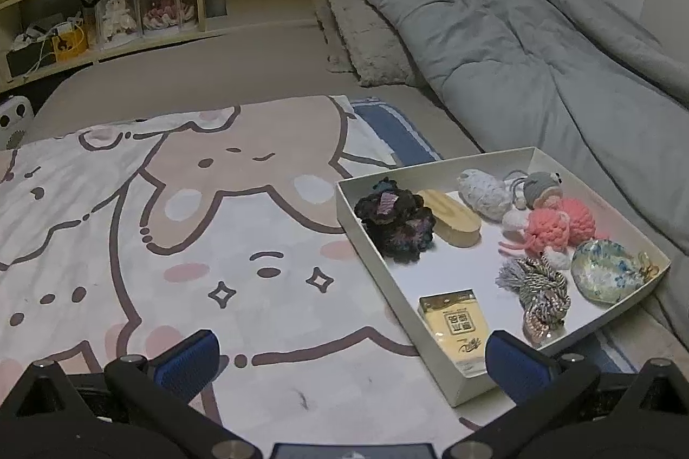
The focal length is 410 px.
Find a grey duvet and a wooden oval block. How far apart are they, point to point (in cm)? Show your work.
Grey duvet: at (532, 60), depth ≈ 65.8 cm
Wooden oval block: at (460, 227), depth ≈ 43.7 cm
Difference in the image plane ≈ 39.4 cm
Depth difference = 65.8 − 43.7 = 22.1 cm
Total distance = √(difference in the image plane² + depth difference²) = √(39.4² + 22.1²) = 45.2 cm
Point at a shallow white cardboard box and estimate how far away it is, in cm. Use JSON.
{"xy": [444, 268], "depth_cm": 42.0}
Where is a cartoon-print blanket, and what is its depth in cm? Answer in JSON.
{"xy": [98, 244], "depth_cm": 41.7}
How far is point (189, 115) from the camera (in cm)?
64.6
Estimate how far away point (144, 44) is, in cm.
97.4
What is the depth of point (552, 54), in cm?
63.0
